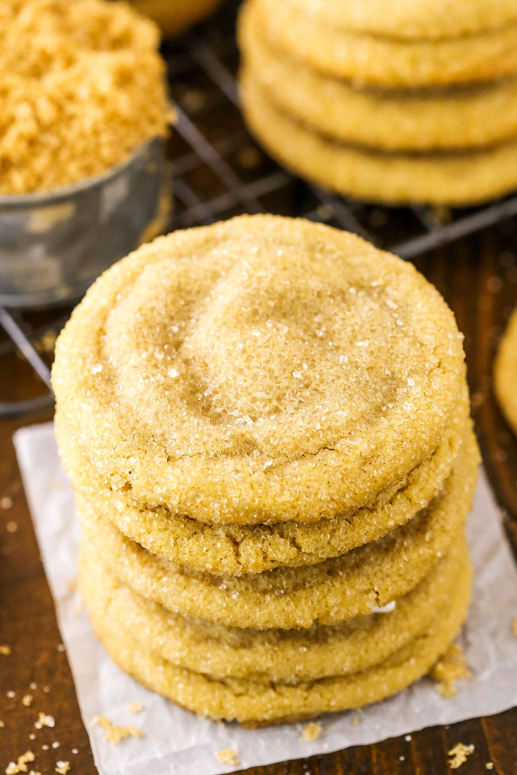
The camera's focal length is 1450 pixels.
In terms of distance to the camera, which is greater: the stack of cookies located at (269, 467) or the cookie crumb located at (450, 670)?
cookie crumb
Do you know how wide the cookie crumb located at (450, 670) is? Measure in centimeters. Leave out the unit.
0.8
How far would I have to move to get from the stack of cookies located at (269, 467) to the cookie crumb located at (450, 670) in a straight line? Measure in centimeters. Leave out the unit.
7.3
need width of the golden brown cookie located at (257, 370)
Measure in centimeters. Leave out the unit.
7.5
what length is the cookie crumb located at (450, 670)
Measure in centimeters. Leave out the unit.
1.1
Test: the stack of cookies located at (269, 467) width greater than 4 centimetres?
Yes.
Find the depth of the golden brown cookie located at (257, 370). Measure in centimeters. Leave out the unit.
26.1
